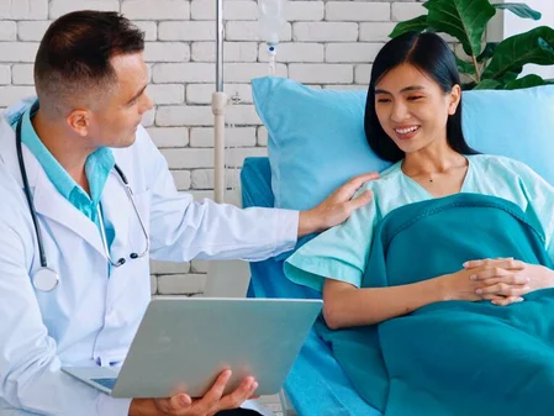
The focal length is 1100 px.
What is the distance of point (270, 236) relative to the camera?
2.38 metres

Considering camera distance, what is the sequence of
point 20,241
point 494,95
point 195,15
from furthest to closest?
1. point 195,15
2. point 494,95
3. point 20,241

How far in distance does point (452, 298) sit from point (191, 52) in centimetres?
176

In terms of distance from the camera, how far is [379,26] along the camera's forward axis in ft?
12.4

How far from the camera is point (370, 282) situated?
2.28m

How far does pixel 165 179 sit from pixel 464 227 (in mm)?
638

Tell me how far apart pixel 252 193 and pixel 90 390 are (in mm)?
953

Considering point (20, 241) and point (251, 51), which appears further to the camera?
point (251, 51)

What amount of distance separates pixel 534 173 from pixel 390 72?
437 millimetres

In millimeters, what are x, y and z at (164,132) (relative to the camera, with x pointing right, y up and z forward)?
(-372, 250, 3650)

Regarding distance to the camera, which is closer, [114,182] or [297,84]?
[114,182]

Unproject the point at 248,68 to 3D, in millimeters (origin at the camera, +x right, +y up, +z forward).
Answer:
(-96, 470, 3700)

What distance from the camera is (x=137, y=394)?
1690mm

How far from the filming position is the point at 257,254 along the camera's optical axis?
2.41 metres

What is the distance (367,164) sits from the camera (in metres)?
2.57

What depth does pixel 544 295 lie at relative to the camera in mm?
2132

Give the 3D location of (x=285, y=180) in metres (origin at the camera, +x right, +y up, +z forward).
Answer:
(0.02, 0.06, 2.56)

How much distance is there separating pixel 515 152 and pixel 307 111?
0.52m

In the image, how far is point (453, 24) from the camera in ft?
11.5

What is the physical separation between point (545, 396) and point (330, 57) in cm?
222

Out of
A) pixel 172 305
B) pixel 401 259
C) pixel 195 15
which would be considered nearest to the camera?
pixel 172 305

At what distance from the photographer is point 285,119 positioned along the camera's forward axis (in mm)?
2641

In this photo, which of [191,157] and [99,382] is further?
[191,157]
